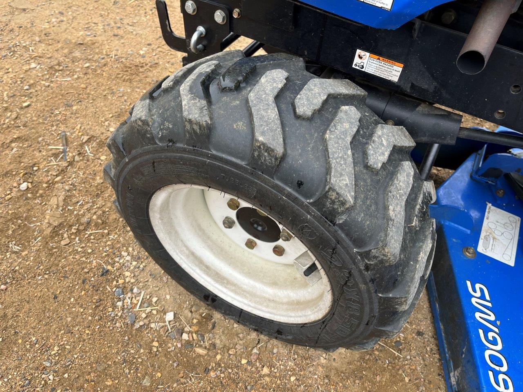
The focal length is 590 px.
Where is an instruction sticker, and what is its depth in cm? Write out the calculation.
Pixel: (499, 235)
Opposite edges: (497, 208), (502, 262)
Apparent span = √((502 − 497)² + (262 − 208)²) = 54 px
Physical span ≈ 11.0 cm
Distance = focal length × physical span / apparent span = 590 × 11.0 / 54 = 120.2 cm
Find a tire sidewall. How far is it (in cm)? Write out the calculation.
Pixel: (281, 208)
Opposite edges: (128, 158), (373, 319)
Apparent span = √((373 − 128)² + (319 − 158)²) = 293 px
Physical span ≈ 43.7 cm
Distance = focal length × physical span / apparent span = 590 × 43.7 / 293 = 88.0 cm
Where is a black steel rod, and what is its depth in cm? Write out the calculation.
Pixel: (429, 160)
Opposite edges: (422, 177), (435, 143)
Apparent span = √((435 − 422)² + (177 − 143)²) = 36 px
Physical span ≈ 6.9 cm
Distance = focal length × physical span / apparent span = 590 × 6.9 / 36 = 113.1 cm
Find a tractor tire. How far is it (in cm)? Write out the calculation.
Pixel: (292, 197)
Opposite edges: (138, 103), (418, 296)
Apparent span = √((418 − 138)² + (296 − 103)²) = 340 px
Physical span ≈ 49.6 cm
Distance = focal length × physical span / apparent span = 590 × 49.6 / 340 = 86.1 cm
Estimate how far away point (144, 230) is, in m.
1.037
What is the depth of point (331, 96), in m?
0.840
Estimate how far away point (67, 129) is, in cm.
149.0
